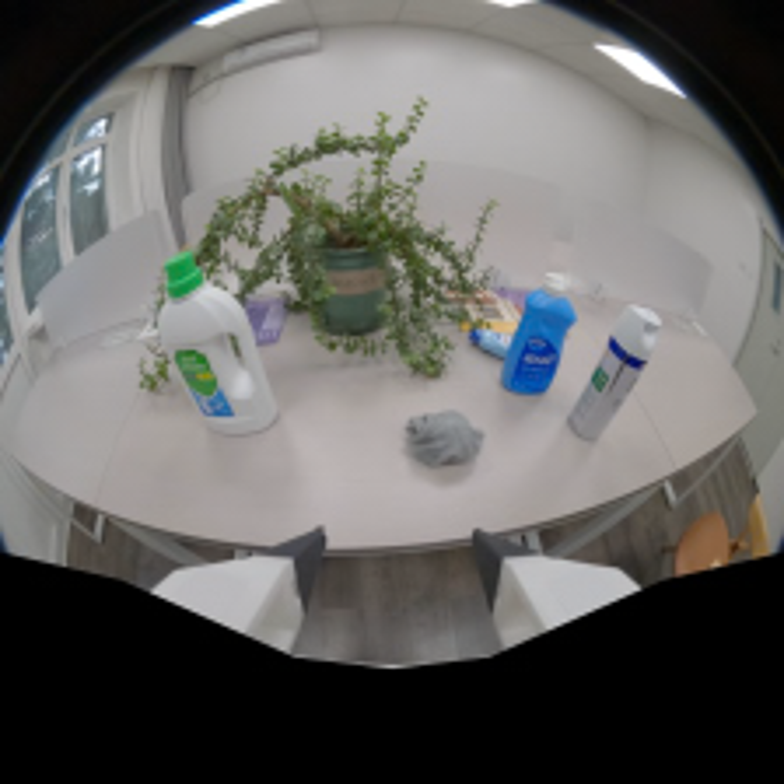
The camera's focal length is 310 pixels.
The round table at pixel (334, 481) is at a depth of 354 mm.
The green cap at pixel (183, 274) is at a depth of 236 mm.
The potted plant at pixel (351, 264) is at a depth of 443 mm.
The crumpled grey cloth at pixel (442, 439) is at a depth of 341 mm.
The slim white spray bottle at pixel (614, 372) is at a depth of 313 mm.
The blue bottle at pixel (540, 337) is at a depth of 382 mm.
